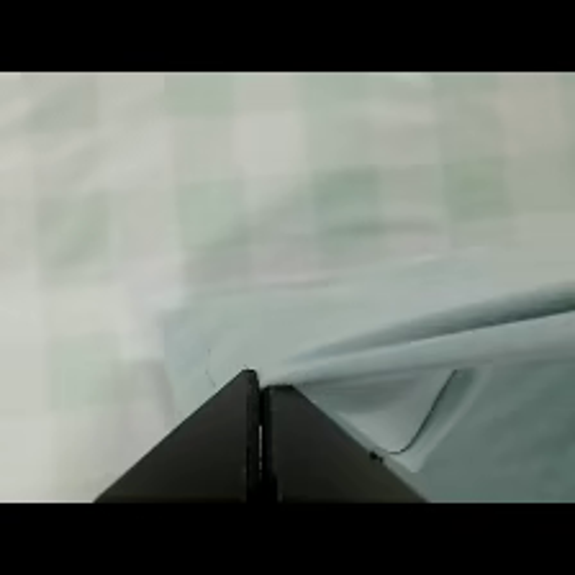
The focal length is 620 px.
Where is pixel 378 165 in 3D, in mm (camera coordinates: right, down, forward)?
(63, -75, 352)

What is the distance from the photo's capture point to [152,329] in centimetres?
33.7

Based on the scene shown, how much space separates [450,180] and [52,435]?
262 mm

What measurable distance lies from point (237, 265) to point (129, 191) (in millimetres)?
73

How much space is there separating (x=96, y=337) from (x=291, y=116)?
0.542 feet

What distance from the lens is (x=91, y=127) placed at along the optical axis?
1.133 ft

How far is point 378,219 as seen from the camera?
0.350 metres

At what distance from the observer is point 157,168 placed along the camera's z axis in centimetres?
34.5

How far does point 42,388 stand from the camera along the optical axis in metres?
0.331

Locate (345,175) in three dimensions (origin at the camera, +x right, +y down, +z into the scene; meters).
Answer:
(0.044, -0.069, 0.351)

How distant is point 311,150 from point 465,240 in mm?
102

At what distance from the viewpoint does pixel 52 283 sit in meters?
0.337

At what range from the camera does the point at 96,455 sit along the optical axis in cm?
32.9

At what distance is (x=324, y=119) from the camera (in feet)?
1.157

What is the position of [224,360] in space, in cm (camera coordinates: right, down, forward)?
(-2.3, 3.5, 33.7)

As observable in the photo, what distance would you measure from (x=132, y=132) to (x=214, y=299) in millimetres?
105

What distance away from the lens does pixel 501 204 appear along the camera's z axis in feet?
1.165

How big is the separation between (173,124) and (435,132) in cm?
15.0
